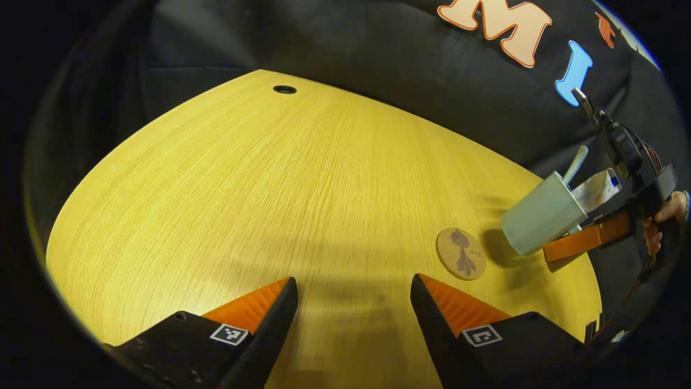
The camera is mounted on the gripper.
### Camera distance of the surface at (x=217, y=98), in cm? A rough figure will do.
33 cm

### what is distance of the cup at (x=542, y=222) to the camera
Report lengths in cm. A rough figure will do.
18 cm

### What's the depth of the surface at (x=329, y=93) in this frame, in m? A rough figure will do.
0.49 m

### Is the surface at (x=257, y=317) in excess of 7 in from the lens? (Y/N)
N

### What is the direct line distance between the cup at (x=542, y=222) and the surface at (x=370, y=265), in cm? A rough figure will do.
21 cm

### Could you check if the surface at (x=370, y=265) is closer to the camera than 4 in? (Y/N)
N

